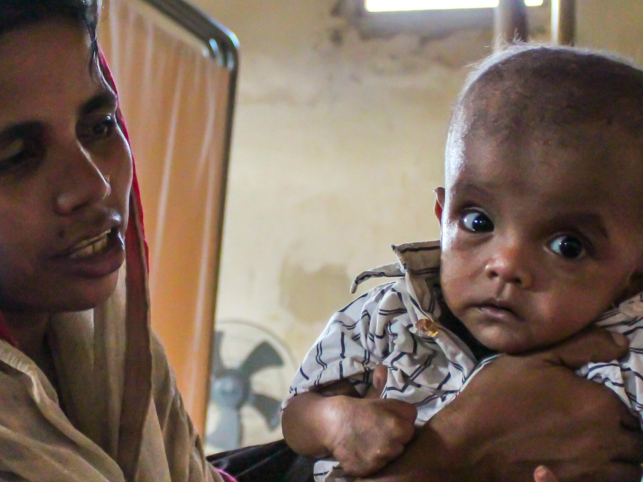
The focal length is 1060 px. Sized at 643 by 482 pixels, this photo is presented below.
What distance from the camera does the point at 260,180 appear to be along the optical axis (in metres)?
6.39

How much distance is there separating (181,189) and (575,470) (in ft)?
8.22

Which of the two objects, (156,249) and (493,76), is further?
(156,249)

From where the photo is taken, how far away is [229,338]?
20.3 feet

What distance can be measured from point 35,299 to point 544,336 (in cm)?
53

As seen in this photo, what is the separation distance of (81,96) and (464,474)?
22.0 inches

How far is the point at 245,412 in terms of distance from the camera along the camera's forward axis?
19.9 feet

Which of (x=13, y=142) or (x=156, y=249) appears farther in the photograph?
(x=156, y=249)

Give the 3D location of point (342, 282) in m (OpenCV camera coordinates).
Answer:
(0.12, 0.24, 6.15)

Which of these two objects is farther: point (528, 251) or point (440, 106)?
point (440, 106)

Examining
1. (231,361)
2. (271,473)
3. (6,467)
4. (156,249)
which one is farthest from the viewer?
(231,361)

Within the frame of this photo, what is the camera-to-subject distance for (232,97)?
147 inches

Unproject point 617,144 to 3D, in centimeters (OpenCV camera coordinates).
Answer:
(30, -10, 111)

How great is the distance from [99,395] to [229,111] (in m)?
2.56

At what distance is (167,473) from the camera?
117 centimetres

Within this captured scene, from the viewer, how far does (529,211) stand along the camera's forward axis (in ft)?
3.58

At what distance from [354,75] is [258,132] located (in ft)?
2.18

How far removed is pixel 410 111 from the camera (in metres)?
6.23

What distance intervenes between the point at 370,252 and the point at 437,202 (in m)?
4.93

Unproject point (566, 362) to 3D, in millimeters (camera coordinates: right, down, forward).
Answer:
(260, 130, 1137)

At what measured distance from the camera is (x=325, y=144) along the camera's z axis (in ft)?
20.8

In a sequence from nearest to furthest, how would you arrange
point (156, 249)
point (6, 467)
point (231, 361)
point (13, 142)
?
1. point (6, 467)
2. point (13, 142)
3. point (156, 249)
4. point (231, 361)

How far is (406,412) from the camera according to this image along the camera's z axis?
1080mm
